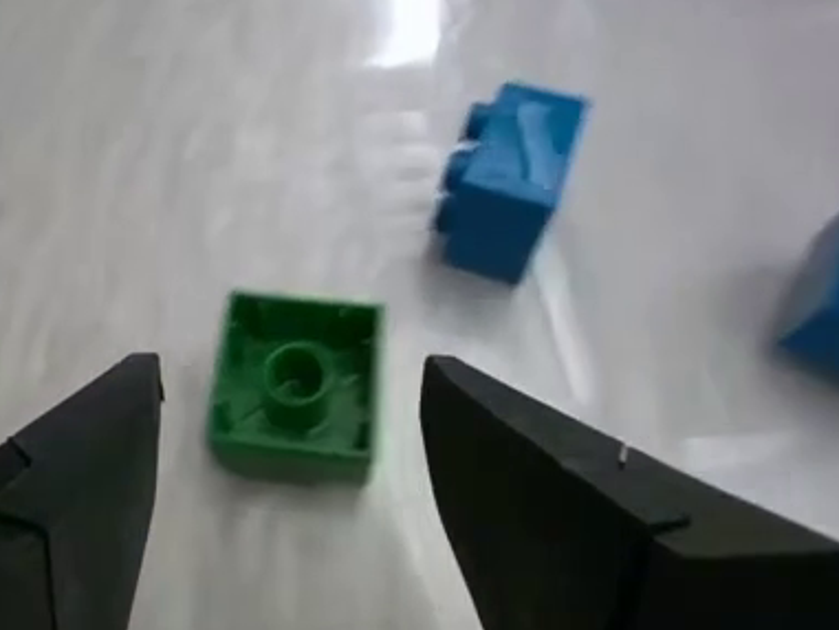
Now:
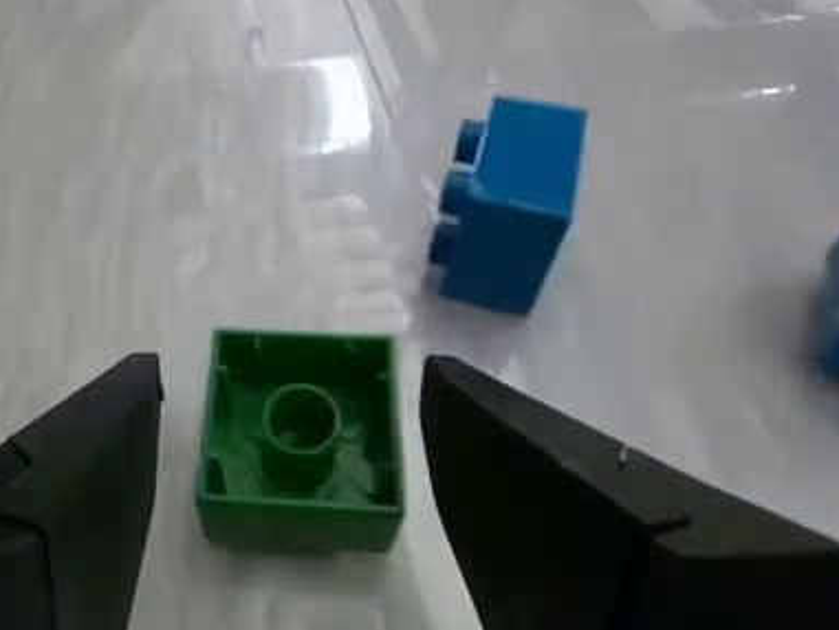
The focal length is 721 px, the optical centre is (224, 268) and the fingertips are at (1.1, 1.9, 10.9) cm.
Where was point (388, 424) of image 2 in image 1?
[370, 382]
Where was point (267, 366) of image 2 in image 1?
[271, 327]
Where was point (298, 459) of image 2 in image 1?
[292, 409]
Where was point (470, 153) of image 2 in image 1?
[477, 131]
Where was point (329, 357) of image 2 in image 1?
[324, 321]
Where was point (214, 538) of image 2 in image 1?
[221, 464]
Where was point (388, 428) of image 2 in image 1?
[370, 385]
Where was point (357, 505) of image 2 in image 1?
[342, 450]
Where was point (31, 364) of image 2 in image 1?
[77, 305]
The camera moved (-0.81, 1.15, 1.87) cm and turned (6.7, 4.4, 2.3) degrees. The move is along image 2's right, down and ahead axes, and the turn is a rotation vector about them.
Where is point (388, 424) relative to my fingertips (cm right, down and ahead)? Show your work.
Match in image 1: (370, 382)
Lens distortion: small
With the camera's turn undone = (370, 382) rotated by (-6.7, -4.4, -2.3) degrees = (322, 463)
Shift in x = 322 − 388 = -66 px
Pixels from centre = 322 − 224 = 98 px
Depth = (focal length × move right − pixels from centre × move ahead) ÷ shift = (721 × (-0.81) − 98 × 1.87) ÷ (-66) = (-584.01 − 183.26) ÷ (-66) = -767.27 ÷ (-66) = 11.6 cm
Right of the camera = (x − centre x) × depth ÷ focal length = (388 − 224) × 11.6 ÷ 721 = 2.6 cm
Down from the camera = (y − centre y) × depth ÷ focal length = (424 − 268) × 11.6 ÷ 721 = 2.5 cm
From the fingertips = (right, down, depth) − fingertips = (2.6, 2.5, 11.6) − (1.1, 1.9, 10.9) = (1.5, 0.6, 0.7) cm
Would closing now pinch that exact spot? yes
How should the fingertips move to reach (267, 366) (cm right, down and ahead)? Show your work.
Match in image 1: (271, 327)
Lens distortion: small
With the camera's turn undone = (271, 327) rotated by (-6.7, -4.4, -2.3) degrees = (220, 412)
Shift in x = 220 − 267 = -47 px
Pixels from centre = 220 − 224 = -4 px
Depth = (focal length × move right − pixels from centre × move ahead) ÷ shift = (721 × (-0.81) − (-4) × 1.87) ÷ (-47) = (-584.01 − (-7.48)) ÷ (-47) = -576.53 ÷ (-47) = 12.3 cm
Right of the camera = (x − centre x) × depth ÷ focal length = (267 − 224) × 12.3 ÷ 721 = 0.7 cm
Down from the camera = (y − centre y) × depth ÷ focal length = (366 − 268) × 12.3 ÷ 721 = 1.7 cm
From the fingertips = (right, down, depth) − fingertips = (0.7, 1.7, 12.3) − (1.1, 1.9, 10.9) = (-0.4, -0.2, 1.4) cm
Would closing now pinch that exact spot? maybe
